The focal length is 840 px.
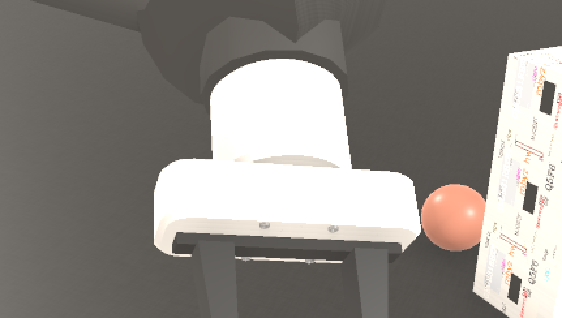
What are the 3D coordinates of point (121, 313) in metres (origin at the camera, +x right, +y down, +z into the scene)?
(-0.117, 0.113, 0.611)

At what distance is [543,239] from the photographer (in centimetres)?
58.5

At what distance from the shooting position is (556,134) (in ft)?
1.837

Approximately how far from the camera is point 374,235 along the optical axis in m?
0.418

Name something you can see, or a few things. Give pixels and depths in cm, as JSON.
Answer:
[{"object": "ball", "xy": [454, 216], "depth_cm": 68.7}]

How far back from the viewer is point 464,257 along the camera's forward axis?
0.709 m

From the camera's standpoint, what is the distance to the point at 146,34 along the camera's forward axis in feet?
1.567

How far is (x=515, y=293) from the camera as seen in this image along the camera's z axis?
618 mm

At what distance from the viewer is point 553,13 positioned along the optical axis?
5.044 ft

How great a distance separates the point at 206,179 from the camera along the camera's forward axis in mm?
394

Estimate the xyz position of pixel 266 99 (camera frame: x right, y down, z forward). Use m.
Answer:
(-0.007, -0.029, 0.418)
